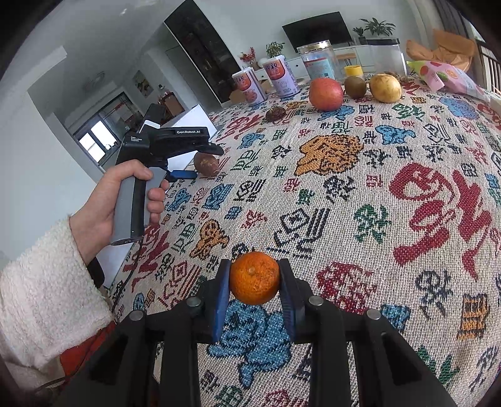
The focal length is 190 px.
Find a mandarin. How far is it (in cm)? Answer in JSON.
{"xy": [254, 278], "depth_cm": 9.3}
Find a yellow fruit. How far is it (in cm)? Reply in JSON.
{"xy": [385, 88], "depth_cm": 21.9}
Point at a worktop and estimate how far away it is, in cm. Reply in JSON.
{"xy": [391, 175], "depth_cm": 16.4}
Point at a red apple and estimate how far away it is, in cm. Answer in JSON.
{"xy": [326, 93], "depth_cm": 26.7}
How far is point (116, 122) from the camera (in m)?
4.00
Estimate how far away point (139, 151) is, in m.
0.19
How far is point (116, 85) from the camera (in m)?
3.57
